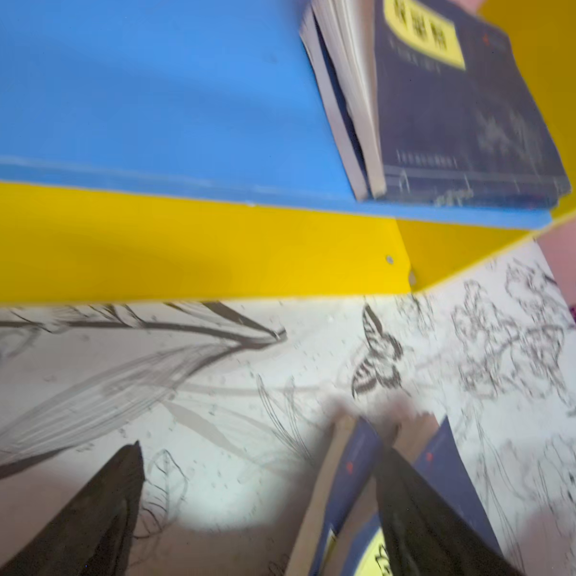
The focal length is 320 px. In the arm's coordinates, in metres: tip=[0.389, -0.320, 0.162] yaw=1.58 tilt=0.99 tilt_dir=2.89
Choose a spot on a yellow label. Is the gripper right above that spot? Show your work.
Yellow label: at (425, 30)
Spot straight below the gripper: (173, 463)
Error right in the image ≈ 0.103 m
Error up in the image ≈ 0.222 m
Image right, in the arm's axes = (cos(yaw), sin(yaw)) = (cos(1.58), sin(1.58)) = (-0.009, 1.000)
Image up, in the arm's axes = (-sin(yaw), cos(yaw)) = (-1.000, -0.009)
Move = error right × image right + error up × image up = 0.103 × (-0.009, 1.000) + 0.222 × (-1.000, -0.009) = (-0.223, 0.101) m
New position = tip + move = (0.389, -0.320) + (-0.223, 0.101) = (0.166, -0.219) m
Length of the move = √((-0.223)² + 0.101²) = 0.245 m
Lined up (within 0.02 m)? 0.245 ≥ 0.02, so no
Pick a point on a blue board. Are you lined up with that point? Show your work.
Blue board: at (152, 97)
Spot straight below the gripper: (173, 463)
Error right in the image ≈ -0.047 m
Error up in the image ≈ 0.145 m
Image right, in the arm's axes = (cos(yaw), sin(yaw)) = (cos(1.58), sin(1.58)) = (-0.009, 1.000)
Image up, in the arm's axes = (-sin(yaw), cos(yaw)) = (-1.000, -0.009)
Move = error right × image right + error up × image up = -0.047 × (-0.009, 1.000) + 0.145 × (-1.000, -0.009) = (-0.145, -0.048) m
New position = tip + move = (0.389, -0.320) + (-0.145, -0.048) = (0.244, -0.368) m
Length of the move = √((-0.145)² + (-0.048)²) = 0.153 m
Lined up (within 0.02 m)? 0.153 ≥ 0.02, so no
